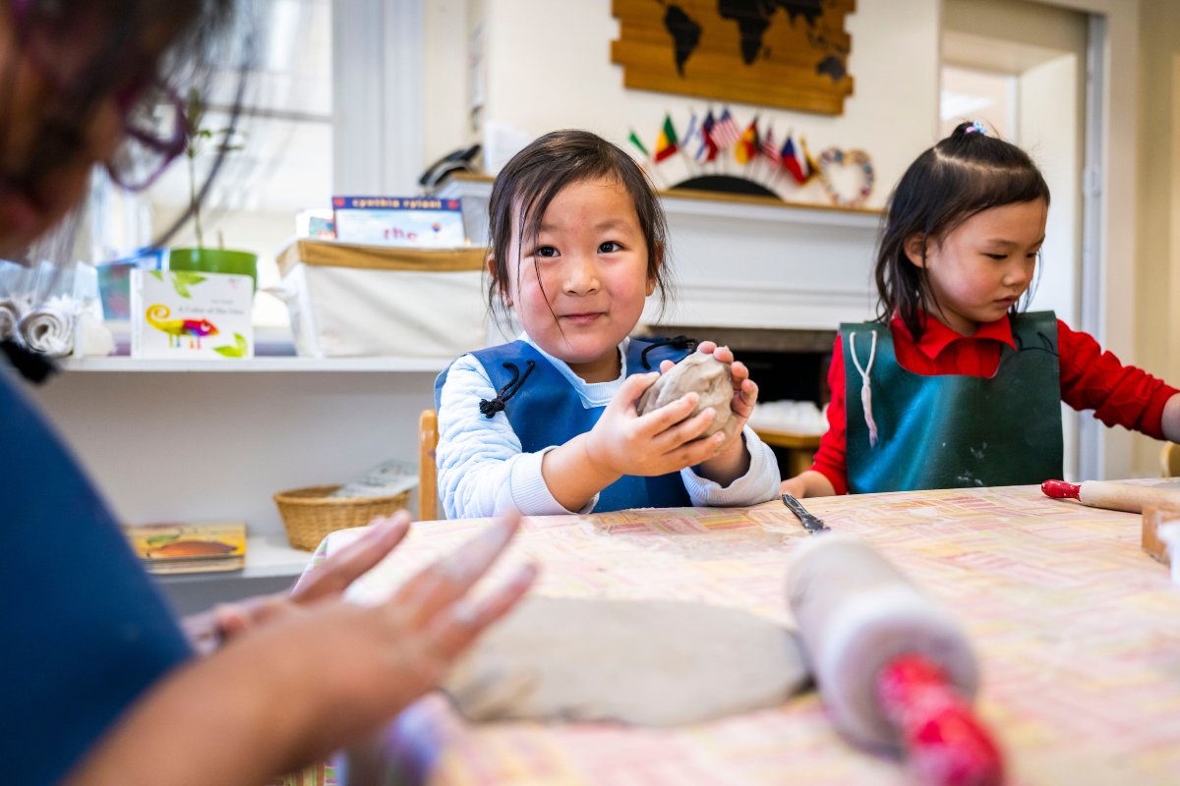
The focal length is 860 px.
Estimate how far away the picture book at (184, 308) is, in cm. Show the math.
Opposite edges: (130, 314), (252, 314)
Actual size across the view ≈ 25.2 cm
Size in pixels = 252 - 130 = 122 px
Depth = focal length × actual size / size in pixels = 860 × 25.2 / 122 = 177.6 cm
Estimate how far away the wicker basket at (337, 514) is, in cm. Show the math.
Opposite edges: (281, 520), (408, 503)
Actual size across the view ≈ 27.5 cm
Size in pixels = √((408 - 281)² + (520 - 503)²) = 128 px
Depth = focal length × actual size / size in pixels = 860 × 27.5 / 128 = 184.8 cm
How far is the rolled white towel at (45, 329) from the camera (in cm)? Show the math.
Opposite edges: (17, 330), (74, 330)
Actual size across the view ≈ 10.8 cm
Size in pixels = 74 - 17 = 57 px
Depth = focal length × actual size / size in pixels = 860 × 10.8 / 57 = 162.9 cm
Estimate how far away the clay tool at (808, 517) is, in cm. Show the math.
Opposite edges: (784, 493), (821, 533)
Actual size across the view ≈ 4.7 cm
Size in pixels = √((821 - 784)² + (533 - 493)²) = 54 px
Depth = focal length × actual size / size in pixels = 860 × 4.7 / 54 = 74.9 cm
